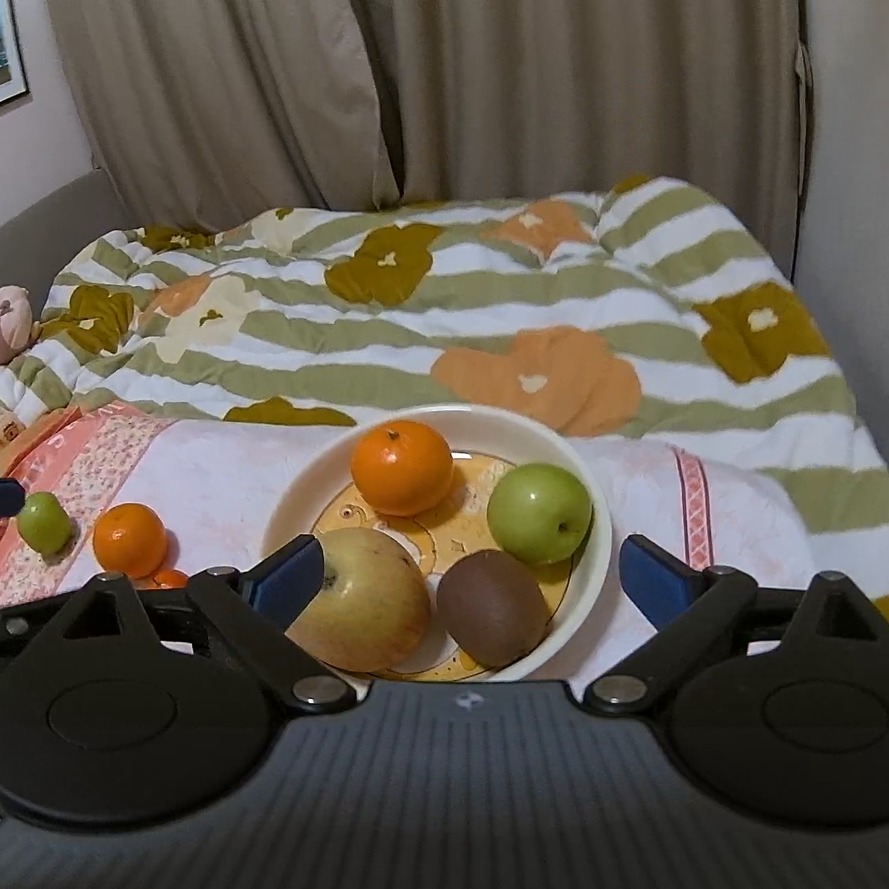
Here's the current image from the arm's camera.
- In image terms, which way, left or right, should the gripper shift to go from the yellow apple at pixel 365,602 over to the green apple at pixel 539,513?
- Right.
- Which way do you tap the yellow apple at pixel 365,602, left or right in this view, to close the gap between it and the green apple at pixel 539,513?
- Right.
